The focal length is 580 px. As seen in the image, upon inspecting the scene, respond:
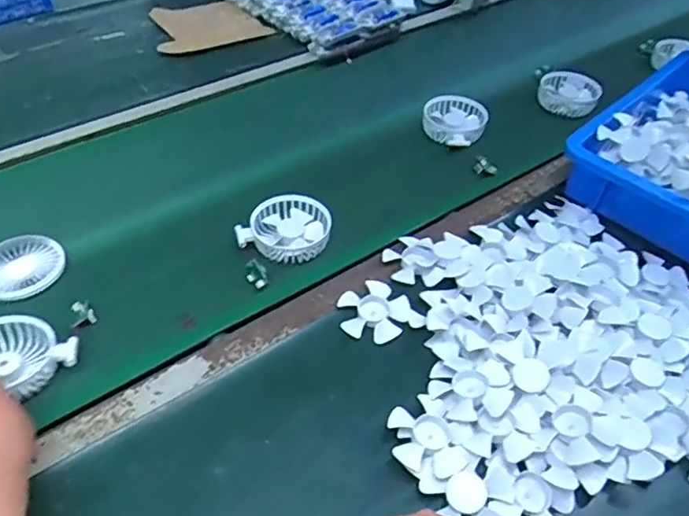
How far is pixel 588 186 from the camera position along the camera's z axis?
0.703 metres

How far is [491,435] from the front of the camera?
0.483m

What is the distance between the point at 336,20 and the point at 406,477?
796 millimetres

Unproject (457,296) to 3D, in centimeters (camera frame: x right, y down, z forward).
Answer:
(11.7, 4.0, 60.2)

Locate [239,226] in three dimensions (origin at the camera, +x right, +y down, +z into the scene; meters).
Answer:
(-0.119, -0.035, 0.656)

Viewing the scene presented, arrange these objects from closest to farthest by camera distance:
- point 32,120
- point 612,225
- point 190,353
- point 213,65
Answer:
point 190,353, point 612,225, point 32,120, point 213,65

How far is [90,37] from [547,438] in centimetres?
96.1

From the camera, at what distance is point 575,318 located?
0.566m

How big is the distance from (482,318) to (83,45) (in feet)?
2.680

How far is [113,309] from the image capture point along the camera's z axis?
23.14 inches

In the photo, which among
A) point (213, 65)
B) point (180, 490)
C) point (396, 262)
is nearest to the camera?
point (180, 490)

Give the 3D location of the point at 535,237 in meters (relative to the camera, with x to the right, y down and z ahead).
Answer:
(0.217, -0.023, 0.662)

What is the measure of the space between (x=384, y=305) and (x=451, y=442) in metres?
0.159

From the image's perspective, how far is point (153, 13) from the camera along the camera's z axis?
3.541ft

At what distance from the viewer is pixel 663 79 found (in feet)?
2.538

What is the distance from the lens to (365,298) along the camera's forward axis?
60.3cm

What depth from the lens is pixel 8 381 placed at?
51.8cm

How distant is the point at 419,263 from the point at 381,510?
268 millimetres

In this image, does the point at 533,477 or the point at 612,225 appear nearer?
the point at 533,477

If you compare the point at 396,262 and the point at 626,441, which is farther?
the point at 396,262

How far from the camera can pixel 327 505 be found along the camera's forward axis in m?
0.464

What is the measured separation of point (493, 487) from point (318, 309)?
0.238 m

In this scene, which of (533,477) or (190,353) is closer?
(533,477)
